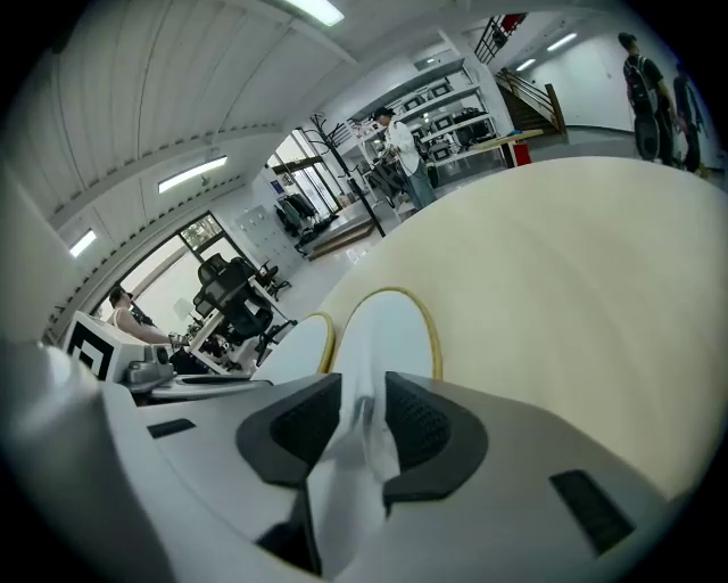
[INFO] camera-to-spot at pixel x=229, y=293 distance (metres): 1.43
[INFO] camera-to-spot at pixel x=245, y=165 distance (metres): 3.44
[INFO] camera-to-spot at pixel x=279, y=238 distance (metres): 4.55
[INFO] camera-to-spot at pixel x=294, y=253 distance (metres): 4.85
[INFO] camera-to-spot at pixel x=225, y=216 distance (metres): 3.76
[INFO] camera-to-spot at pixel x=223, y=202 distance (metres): 3.71
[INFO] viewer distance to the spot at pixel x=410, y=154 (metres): 1.81
